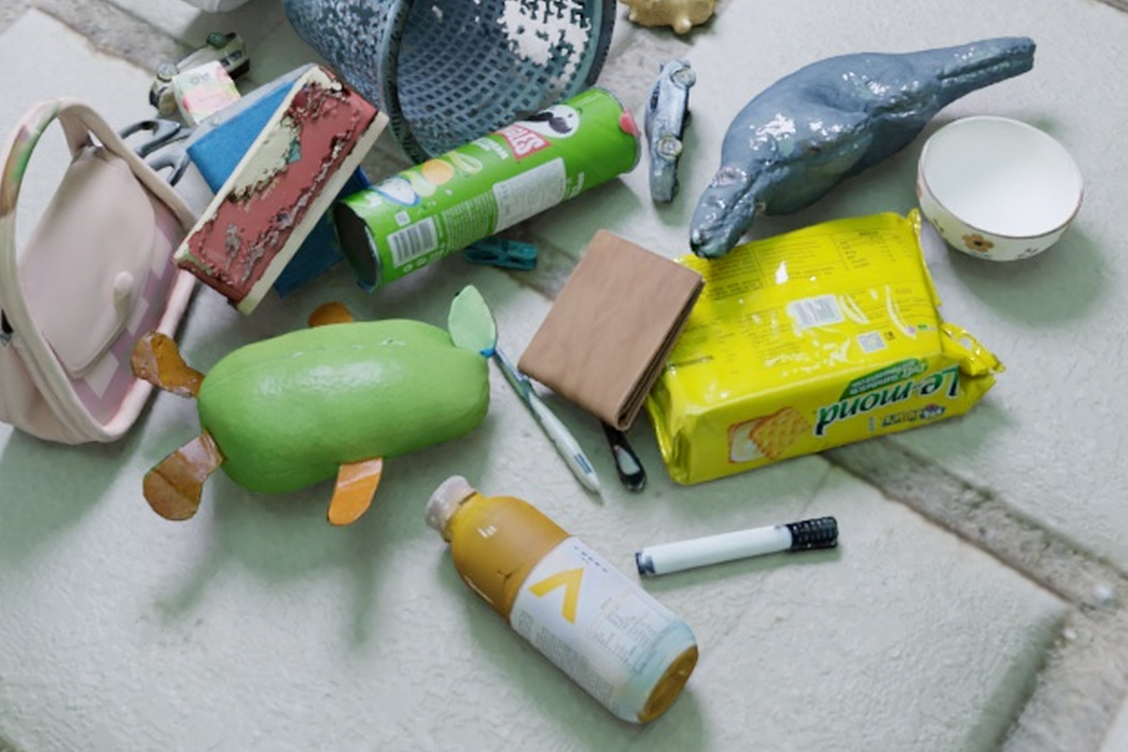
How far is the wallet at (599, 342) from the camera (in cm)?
110.3
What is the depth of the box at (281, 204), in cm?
114.8
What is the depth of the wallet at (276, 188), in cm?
121.5
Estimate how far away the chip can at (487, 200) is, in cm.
119.4
